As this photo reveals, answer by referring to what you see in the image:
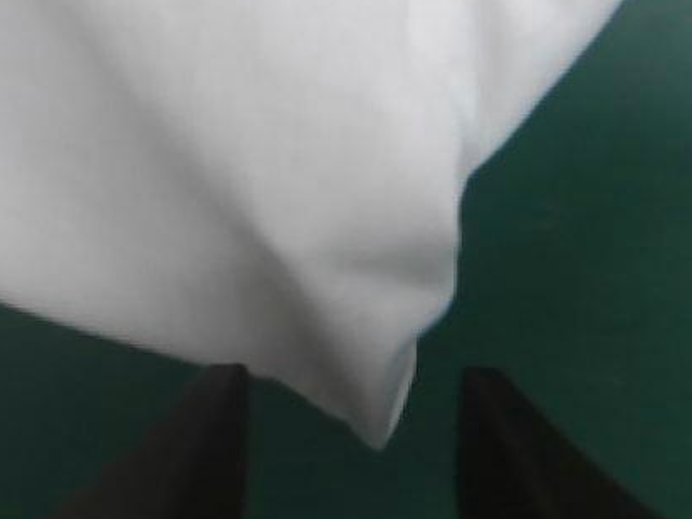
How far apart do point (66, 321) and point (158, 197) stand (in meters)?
0.03

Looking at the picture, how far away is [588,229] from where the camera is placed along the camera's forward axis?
129 millimetres

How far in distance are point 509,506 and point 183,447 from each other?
0.121 feet

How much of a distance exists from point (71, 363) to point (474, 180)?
0.268ft

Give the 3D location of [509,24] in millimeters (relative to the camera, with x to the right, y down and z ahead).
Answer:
(22, -31, 109)

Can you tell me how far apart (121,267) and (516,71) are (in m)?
0.07

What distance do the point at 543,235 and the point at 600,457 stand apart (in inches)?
1.74

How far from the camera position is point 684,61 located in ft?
0.38

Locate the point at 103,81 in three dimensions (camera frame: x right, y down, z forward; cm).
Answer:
(-3.6, -2.6, 12.1)

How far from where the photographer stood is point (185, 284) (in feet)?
0.45

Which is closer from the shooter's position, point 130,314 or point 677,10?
point 677,10

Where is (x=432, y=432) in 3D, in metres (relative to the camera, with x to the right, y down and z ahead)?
(0.016, 0.031, 0.152)

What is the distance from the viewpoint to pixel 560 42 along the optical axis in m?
0.11

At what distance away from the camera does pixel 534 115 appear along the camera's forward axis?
0.12 meters

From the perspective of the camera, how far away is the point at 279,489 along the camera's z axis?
164mm

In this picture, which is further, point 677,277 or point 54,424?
point 54,424

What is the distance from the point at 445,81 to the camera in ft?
0.38

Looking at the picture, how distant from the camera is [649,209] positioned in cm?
12.5

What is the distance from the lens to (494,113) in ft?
0.39

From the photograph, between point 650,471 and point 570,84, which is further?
point 650,471
